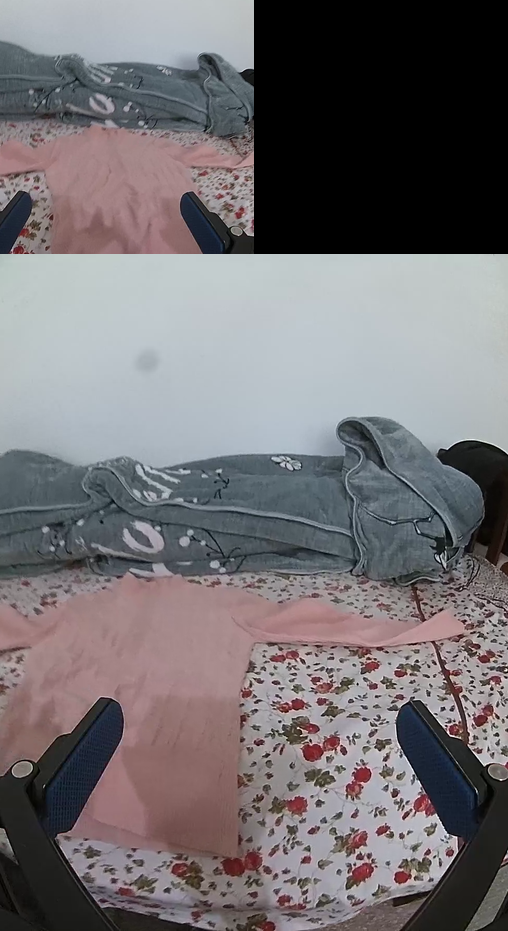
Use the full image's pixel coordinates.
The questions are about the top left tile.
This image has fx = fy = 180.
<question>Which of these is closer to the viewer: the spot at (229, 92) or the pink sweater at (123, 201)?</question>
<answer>The pink sweater at (123, 201)</answer>
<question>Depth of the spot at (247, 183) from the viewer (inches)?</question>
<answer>17.2 in</answer>
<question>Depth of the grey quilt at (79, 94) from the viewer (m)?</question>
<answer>0.614 m</answer>
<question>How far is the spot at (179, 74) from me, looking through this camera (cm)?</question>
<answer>93.2 cm</answer>
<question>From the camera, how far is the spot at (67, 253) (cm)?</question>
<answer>22.0 cm</answer>
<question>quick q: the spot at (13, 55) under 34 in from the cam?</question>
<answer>Yes</answer>
